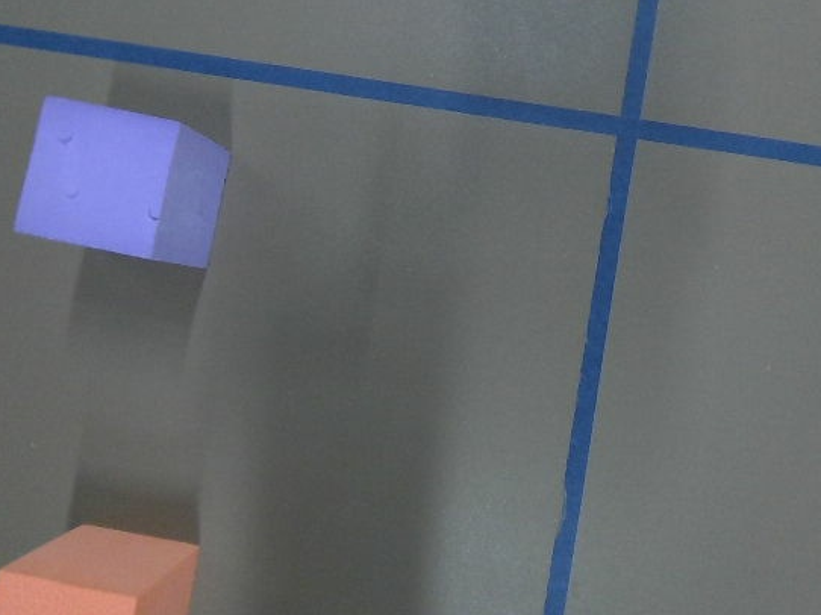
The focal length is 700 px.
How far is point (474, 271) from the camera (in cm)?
35.4
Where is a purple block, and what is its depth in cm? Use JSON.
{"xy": [121, 181], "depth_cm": 29.7}
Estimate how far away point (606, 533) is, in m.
0.346
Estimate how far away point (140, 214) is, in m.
0.296
